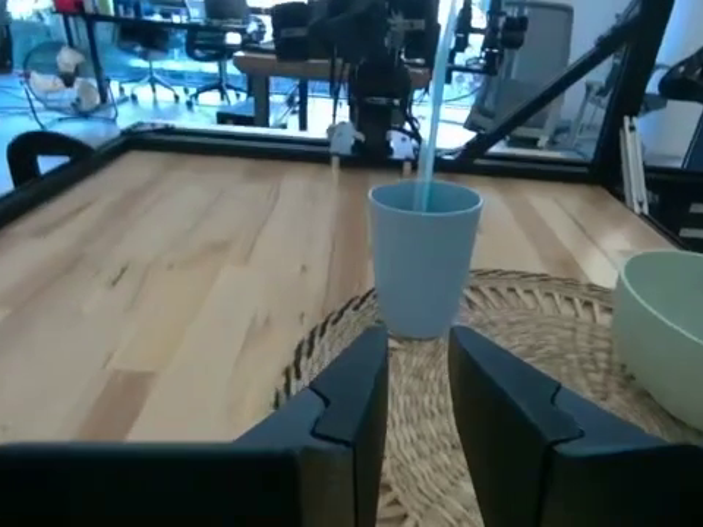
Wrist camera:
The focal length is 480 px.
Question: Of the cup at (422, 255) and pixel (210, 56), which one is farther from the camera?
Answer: Pixel (210, 56).

